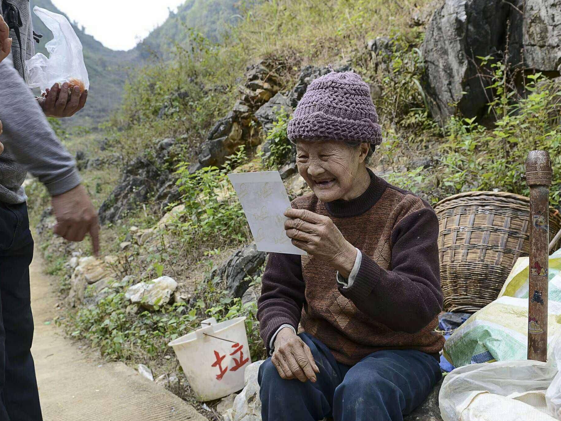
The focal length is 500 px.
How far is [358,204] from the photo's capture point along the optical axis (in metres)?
1.80

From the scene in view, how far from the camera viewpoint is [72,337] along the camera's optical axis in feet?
17.6

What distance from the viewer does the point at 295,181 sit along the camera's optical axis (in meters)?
5.58

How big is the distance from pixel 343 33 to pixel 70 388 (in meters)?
5.32

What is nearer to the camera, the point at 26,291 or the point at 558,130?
the point at 26,291

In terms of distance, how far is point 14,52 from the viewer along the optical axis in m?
1.66

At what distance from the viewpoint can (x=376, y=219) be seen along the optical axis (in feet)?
5.79

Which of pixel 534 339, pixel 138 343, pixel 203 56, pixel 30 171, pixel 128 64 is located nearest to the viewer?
pixel 30 171

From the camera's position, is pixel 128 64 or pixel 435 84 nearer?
pixel 435 84

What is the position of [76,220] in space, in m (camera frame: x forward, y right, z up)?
(1.41, -0.58, -0.03)

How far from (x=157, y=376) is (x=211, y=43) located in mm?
8084

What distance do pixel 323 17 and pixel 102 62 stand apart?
2694 cm

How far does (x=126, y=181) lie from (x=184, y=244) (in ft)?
14.2

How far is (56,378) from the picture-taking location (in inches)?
155

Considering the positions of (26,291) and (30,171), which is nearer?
(30,171)

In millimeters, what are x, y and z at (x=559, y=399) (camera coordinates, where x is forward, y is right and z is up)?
(1423, 797, -538)

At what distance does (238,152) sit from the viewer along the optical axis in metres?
6.97

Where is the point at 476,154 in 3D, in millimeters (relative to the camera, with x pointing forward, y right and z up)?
(4199, 1669, 475)

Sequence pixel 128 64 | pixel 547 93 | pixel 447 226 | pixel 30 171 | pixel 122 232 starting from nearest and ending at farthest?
pixel 30 171 < pixel 447 226 < pixel 547 93 < pixel 122 232 < pixel 128 64

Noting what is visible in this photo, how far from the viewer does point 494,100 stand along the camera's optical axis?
4.60 metres

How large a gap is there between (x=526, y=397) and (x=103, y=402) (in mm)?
2655

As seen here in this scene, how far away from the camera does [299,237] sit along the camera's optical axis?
1.49 metres

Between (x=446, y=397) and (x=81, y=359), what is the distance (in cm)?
382
